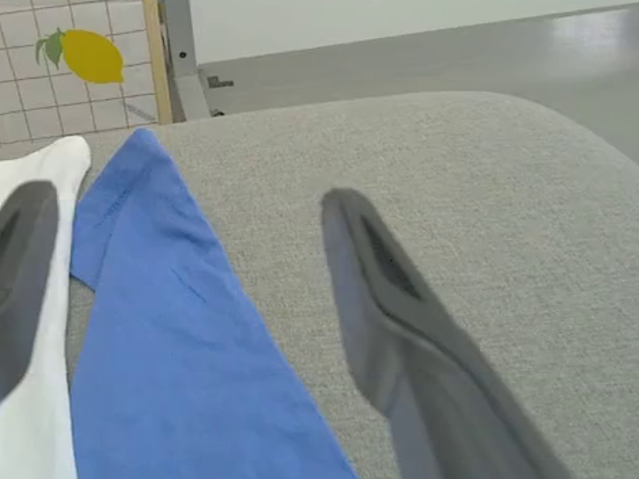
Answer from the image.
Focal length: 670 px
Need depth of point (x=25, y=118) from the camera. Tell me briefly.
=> Somewhere near 34.8 inches.
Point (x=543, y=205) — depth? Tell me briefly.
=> Roughly 15.8 inches from the viewpoint.
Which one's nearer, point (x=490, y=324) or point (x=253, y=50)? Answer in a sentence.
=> Point (x=490, y=324) is in front.
